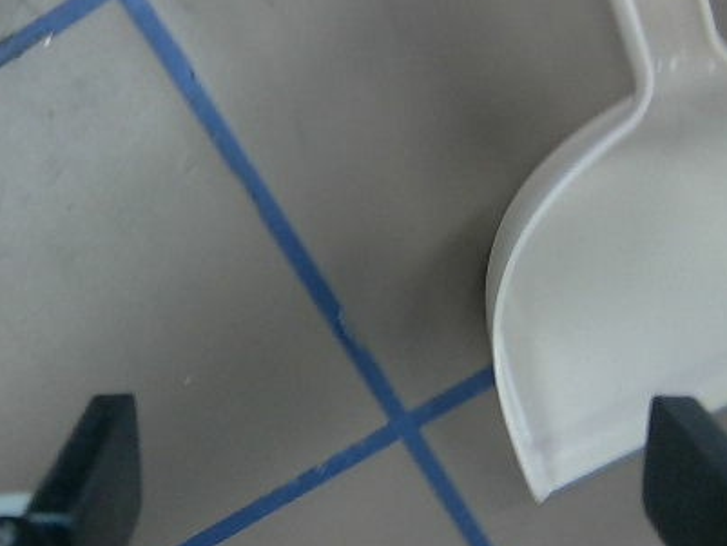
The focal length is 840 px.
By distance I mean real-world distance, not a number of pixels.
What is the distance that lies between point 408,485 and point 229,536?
87 mm

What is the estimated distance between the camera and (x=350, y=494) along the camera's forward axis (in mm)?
398

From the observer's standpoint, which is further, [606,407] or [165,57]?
[606,407]

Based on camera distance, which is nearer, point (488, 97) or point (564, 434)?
point (488, 97)

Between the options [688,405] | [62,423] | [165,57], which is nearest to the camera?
[688,405]

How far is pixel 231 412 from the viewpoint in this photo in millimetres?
386

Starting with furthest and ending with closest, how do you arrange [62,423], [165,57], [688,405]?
[62,423] > [165,57] > [688,405]

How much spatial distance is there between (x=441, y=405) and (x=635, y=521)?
0.361ft

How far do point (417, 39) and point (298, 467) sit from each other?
0.201 metres

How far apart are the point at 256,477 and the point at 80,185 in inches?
6.12

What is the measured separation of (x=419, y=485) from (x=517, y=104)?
0.180 meters

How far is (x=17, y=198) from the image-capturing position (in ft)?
1.179

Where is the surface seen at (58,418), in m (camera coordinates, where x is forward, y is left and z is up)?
(0.381, 0.139, -0.066)

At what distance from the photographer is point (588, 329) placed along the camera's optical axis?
1.277ft

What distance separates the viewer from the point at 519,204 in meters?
0.376

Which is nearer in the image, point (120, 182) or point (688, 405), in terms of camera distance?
point (688, 405)

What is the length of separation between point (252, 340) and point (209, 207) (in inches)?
2.49

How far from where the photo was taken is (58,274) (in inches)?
14.48

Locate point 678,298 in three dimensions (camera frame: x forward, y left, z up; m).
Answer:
(0.389, -0.143, -0.011)

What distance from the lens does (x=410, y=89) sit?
14.24 inches

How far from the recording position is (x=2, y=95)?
0.349m

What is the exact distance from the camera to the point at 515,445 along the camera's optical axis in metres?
0.397

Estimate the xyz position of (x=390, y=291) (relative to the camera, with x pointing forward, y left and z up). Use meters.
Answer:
(0.380, -0.012, -0.008)
